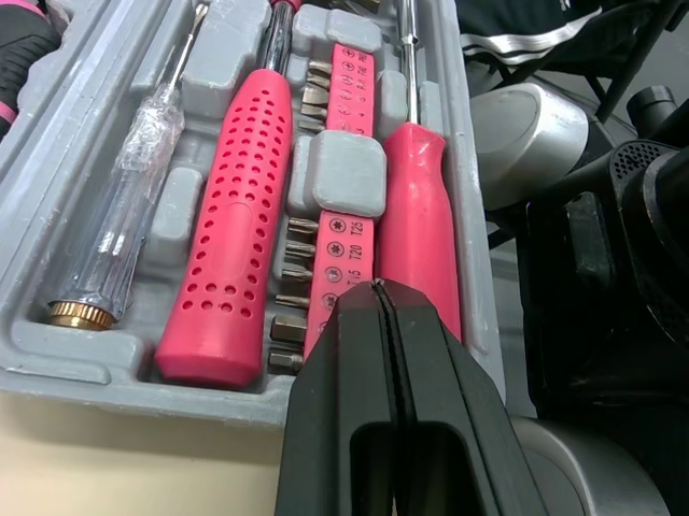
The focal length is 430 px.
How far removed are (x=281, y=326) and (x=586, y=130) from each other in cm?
26.4

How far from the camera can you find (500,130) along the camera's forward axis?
283 millimetres

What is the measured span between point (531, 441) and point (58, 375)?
208 millimetres

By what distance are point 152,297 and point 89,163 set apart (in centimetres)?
4.0

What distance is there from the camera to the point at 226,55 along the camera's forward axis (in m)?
0.142

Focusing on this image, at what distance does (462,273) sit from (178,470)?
88 millimetres

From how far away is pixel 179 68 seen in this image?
138 mm

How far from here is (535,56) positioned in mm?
767

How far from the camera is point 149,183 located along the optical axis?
11.5cm

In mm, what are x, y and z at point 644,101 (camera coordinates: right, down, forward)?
(294, -154, 412)

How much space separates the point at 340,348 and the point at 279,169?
7.3 centimetres

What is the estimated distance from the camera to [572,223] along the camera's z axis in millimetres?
217

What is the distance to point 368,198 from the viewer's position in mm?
120

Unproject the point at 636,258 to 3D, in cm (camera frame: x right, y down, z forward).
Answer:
(13.2, 0.0, 19.0)

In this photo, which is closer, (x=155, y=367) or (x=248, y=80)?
(x=155, y=367)

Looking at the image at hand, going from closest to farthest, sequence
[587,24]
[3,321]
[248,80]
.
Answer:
[3,321] < [248,80] < [587,24]

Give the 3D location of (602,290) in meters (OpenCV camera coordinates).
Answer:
(0.123, 0.016, 0.202)

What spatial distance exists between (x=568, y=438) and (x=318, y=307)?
169mm

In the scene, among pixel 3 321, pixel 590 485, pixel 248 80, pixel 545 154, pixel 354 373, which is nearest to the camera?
pixel 354 373

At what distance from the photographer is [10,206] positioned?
0.322 feet

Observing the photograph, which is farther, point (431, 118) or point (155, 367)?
point (431, 118)

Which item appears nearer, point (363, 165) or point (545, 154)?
point (363, 165)

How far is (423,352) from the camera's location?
0.065 meters
